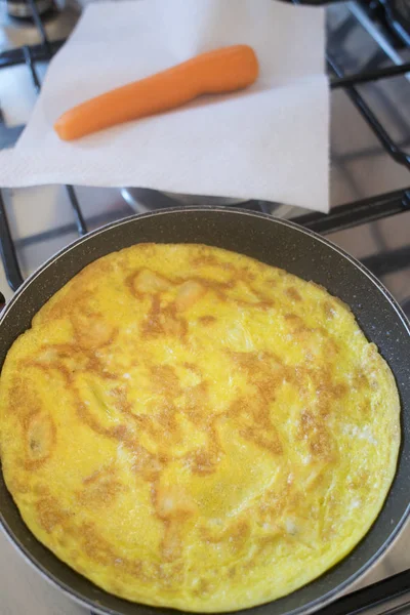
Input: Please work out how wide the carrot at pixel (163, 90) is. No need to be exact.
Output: About 0.03 m, judging by the image.
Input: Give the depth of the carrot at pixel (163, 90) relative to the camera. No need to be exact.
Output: Roughly 0.66 m from the viewpoint.
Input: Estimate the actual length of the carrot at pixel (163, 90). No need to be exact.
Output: My estimate is 0.15 m.
